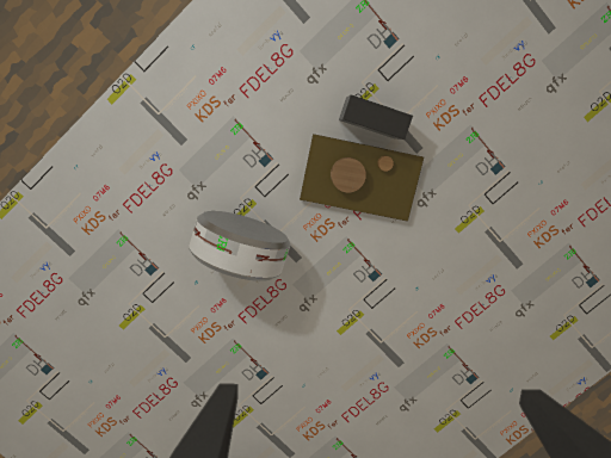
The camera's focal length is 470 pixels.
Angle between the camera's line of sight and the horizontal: 78°
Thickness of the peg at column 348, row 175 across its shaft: 31 millimetres
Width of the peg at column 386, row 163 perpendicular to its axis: 14 millimetres
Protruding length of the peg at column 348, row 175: 13 millimetres
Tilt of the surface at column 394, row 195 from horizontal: 0°
